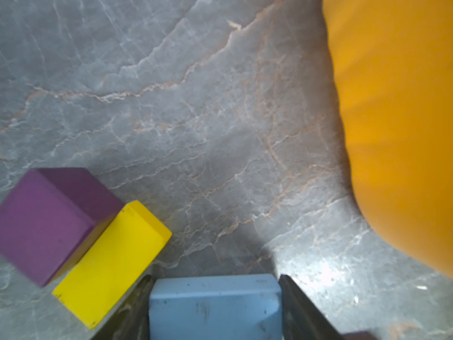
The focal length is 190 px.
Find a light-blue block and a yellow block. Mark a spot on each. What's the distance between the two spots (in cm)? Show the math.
Light-blue block: at (210, 307), depth ~ 7.9 cm
Yellow block: at (124, 252), depth ~ 8.2 cm
Offset in the image plane ~ 4.3 cm
Depth offset = 8.2 - 7.9 = 0.3 cm
Straight-line distance = sqrt(offset in the image plane**2 + depth offset**2) = sqrt(4.3**2 + 0.3**2) = 4.3 cm
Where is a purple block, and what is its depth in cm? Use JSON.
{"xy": [59, 208], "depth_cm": 6.9}
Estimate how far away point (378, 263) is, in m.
0.10
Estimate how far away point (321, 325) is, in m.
0.06
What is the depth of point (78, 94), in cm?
9.3
